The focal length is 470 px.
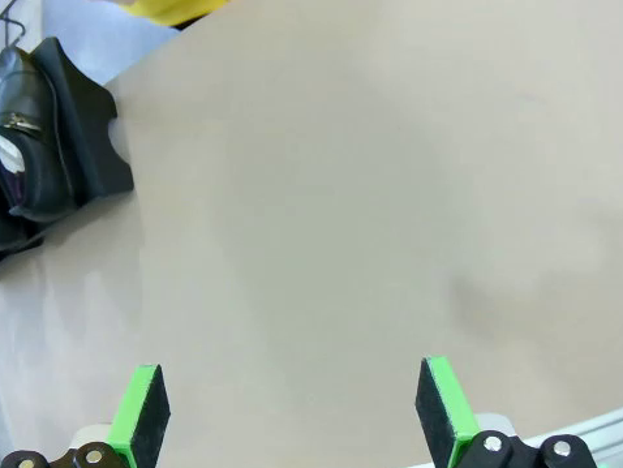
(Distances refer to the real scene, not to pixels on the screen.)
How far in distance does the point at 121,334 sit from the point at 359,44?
0.476 meters

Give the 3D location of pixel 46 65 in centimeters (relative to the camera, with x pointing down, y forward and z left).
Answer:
(-22.8, 54.0, 35.4)

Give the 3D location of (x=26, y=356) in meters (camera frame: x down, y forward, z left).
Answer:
(0.211, 0.690, 0.485)

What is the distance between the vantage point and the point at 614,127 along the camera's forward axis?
0.385 metres

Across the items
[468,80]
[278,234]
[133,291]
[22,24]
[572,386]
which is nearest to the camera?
[572,386]

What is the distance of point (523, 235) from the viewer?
41.7 cm

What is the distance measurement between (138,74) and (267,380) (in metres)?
0.451

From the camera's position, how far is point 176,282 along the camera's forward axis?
568 millimetres

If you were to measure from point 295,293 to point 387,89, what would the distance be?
0.238 metres

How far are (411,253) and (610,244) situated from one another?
19.8cm

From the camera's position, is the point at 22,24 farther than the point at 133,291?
Yes

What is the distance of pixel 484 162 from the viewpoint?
0.436m

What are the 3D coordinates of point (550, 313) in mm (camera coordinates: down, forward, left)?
(74, 401, -224)

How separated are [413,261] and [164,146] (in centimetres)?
34.8

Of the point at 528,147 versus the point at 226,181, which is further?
the point at 226,181

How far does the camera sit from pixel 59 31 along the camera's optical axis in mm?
2144

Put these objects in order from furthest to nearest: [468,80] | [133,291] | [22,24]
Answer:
1. [22,24]
2. [133,291]
3. [468,80]

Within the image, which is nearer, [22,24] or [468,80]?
[468,80]

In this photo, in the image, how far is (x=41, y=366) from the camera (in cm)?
67.2

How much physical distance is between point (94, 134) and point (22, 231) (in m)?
0.174

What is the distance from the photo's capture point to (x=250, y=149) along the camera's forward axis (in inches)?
21.19

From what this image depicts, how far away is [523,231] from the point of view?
418 millimetres

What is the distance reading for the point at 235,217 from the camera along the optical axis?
1.774ft
